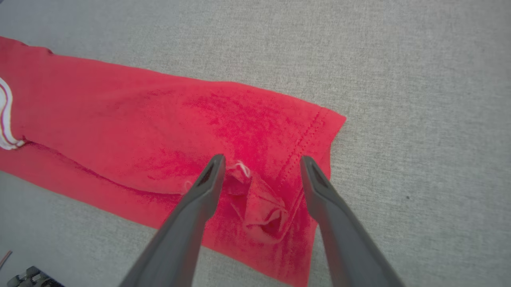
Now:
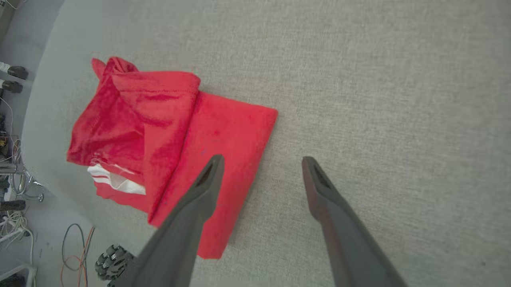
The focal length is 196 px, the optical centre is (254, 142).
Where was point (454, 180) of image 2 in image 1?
[368, 120]
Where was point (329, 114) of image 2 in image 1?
[256, 71]
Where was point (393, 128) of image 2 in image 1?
[312, 79]
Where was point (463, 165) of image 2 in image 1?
[374, 106]
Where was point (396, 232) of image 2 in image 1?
hidden
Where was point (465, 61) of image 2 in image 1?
[367, 26]
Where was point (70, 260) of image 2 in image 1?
out of view
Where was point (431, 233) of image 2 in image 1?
[354, 173]
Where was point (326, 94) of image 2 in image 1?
[254, 54]
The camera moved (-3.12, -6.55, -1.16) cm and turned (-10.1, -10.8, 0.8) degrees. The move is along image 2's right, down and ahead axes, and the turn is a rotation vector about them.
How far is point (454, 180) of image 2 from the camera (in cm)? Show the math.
Match in image 1: (368, 120)
Lens distortion: too large to triangulate
Estimated depth ~ 12.6 cm
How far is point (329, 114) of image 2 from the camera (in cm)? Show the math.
Match in image 1: (256, 71)
Lens distortion: small
Corrected for the turn = (256, 71) rotated by (10.1, 10.8, -0.8) degrees = (294, 26)
Shift in y = 26 - 114 = -88 px
Pixels from centre = 26 - 142 = -116 px
Depth = (focal length * move down - pixels from centre * move ahead) / shift = (196 * (-6.55) - (-116) * (-1.16)) / (-88) = (-1283.8 - 134.56) / (-88) = -1418.36 / (-88) = 16.1 cm
